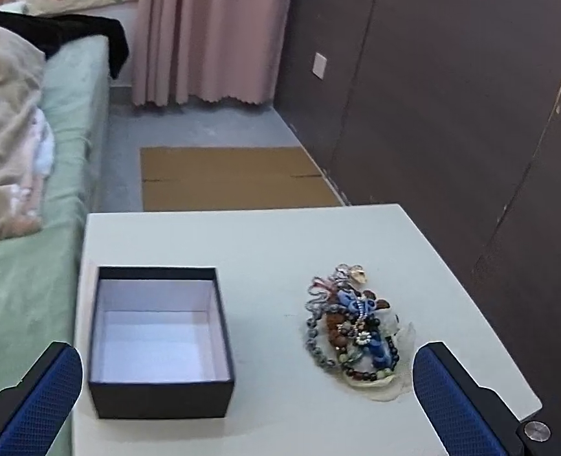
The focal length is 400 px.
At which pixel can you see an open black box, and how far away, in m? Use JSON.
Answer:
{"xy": [160, 341], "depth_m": 0.330}

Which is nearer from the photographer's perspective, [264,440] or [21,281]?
[264,440]

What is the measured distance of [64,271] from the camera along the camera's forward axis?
1.248ft

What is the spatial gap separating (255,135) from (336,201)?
54.2 cm

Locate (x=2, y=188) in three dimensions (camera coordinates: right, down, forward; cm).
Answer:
(-33.2, -4.9, 39.2)

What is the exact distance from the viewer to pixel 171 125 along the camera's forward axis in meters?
1.67

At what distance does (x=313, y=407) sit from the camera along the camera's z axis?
12.30 inches

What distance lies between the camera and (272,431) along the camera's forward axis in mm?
288

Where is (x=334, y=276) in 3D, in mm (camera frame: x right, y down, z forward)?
(61, 55, 443)

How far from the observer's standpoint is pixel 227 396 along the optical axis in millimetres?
267

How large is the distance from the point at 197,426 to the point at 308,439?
0.09 metres

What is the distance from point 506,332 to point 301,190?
2.864ft

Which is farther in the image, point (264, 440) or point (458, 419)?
point (264, 440)

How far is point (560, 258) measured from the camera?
0.63 m

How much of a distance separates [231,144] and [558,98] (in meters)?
1.25

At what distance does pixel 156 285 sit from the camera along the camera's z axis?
13.17 inches

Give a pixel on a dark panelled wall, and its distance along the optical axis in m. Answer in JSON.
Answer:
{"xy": [534, 103], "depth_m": 0.659}

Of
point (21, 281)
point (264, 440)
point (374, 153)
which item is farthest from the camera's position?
point (374, 153)

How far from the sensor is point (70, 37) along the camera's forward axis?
1.06 metres
